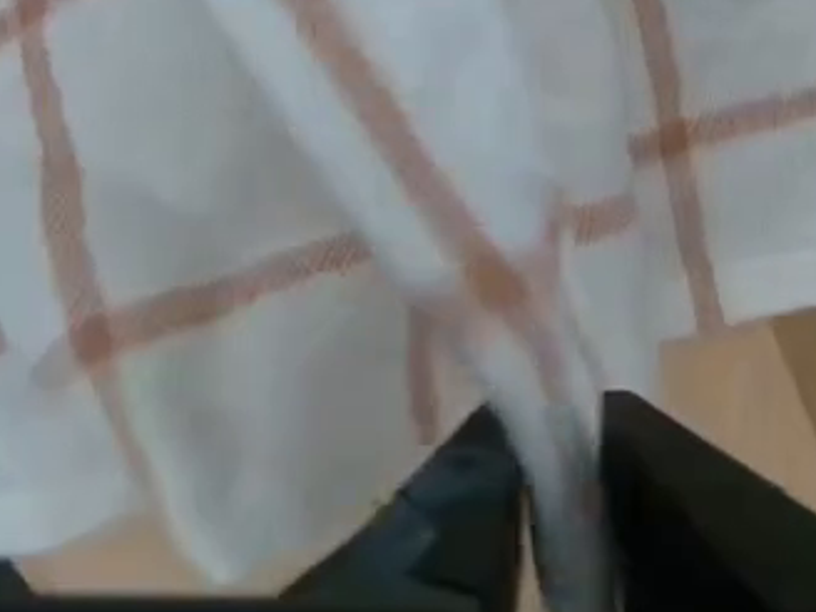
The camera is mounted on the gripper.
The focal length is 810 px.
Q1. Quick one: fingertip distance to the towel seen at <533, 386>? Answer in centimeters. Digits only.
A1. 1.5

